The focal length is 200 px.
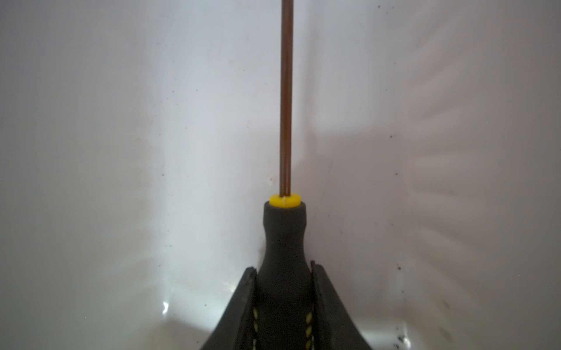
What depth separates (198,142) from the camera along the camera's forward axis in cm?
10.6

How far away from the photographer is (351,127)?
97mm

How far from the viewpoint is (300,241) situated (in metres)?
0.08

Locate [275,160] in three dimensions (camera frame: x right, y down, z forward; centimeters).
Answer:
(-0.3, -0.5, 10.2)

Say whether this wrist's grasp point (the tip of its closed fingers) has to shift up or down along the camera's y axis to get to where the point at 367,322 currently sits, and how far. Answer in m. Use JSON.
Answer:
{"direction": "down", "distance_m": 0.020}

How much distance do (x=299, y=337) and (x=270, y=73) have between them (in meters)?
0.11

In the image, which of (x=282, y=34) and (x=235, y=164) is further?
(x=235, y=164)

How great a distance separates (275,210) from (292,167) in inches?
1.07

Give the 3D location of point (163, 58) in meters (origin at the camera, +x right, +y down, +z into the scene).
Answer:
(-0.065, -0.058, 0.108)

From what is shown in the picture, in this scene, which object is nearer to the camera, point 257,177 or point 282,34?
point 282,34

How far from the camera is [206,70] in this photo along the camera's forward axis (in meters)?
0.10

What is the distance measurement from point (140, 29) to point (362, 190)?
141 mm

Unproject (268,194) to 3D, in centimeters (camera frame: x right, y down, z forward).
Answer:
(-0.7, 1.2, 10.3)

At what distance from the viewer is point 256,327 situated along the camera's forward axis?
79mm

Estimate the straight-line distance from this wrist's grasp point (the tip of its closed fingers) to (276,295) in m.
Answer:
0.02

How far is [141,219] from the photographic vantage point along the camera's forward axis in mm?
104

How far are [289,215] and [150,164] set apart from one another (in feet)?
0.27

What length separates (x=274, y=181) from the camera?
0.10 meters

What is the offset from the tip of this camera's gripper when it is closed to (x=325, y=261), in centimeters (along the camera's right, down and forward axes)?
(2.3, -0.7, 0.7)

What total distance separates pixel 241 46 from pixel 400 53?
0.254 ft

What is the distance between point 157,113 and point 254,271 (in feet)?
0.31

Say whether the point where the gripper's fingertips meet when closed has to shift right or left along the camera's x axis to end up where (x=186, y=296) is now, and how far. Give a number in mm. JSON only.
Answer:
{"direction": "left", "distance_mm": 53}

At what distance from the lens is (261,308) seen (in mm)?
77

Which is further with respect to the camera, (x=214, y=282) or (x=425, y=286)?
(x=214, y=282)

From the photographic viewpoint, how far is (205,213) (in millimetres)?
107
